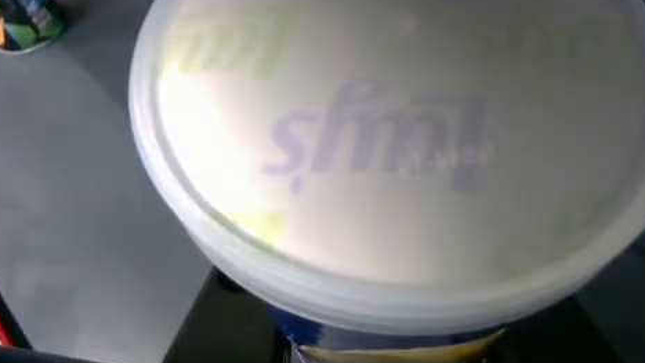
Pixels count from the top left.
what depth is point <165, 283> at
11.1 inches
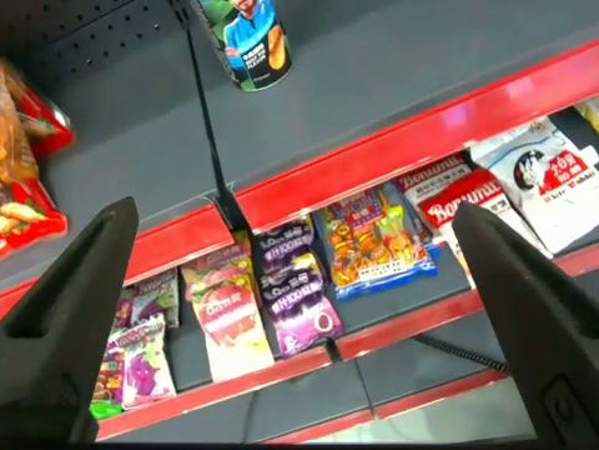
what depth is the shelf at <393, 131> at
12.3 inches
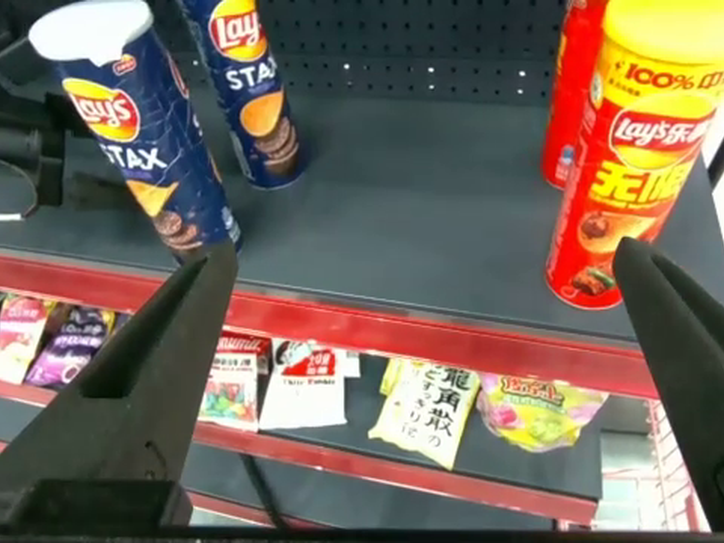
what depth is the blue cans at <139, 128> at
12.7 inches
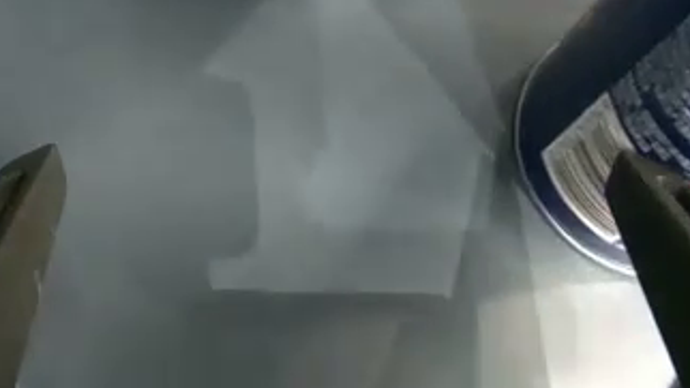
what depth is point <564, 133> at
5.8 inches
